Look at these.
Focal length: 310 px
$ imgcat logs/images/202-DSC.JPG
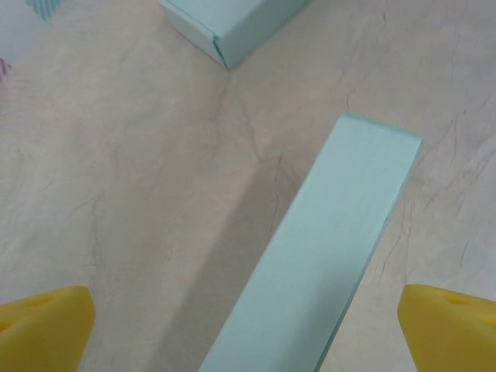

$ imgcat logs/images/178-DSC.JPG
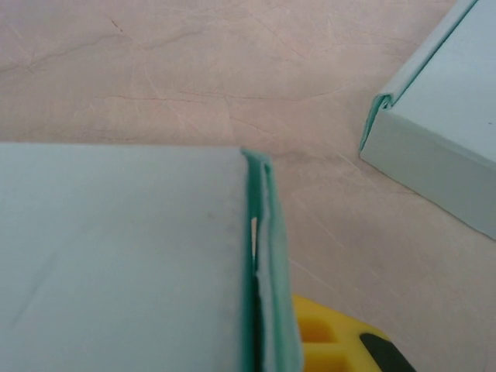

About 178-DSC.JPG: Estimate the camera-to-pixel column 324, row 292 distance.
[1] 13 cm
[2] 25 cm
[1]
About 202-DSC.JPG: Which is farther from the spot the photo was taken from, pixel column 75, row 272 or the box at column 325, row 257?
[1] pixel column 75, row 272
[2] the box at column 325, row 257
[1]
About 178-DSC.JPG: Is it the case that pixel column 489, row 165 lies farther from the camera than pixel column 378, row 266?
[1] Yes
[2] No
[2]
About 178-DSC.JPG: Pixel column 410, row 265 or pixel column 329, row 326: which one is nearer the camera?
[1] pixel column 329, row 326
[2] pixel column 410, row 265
[1]
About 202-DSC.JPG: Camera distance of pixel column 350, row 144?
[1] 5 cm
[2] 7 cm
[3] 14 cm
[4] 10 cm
[3]
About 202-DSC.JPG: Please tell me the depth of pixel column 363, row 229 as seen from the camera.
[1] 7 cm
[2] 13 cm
[2]
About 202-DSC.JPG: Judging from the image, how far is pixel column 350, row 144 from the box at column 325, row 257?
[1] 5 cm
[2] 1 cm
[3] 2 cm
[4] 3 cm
[1]
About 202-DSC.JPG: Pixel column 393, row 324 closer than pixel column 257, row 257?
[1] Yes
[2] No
[1]
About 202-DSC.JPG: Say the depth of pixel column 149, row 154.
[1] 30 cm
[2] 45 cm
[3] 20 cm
[1]
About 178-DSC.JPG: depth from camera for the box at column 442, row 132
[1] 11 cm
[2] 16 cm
[1]
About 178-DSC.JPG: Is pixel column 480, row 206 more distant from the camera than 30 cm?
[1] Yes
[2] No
[2]
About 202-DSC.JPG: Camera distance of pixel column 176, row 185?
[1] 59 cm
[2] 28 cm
[2]
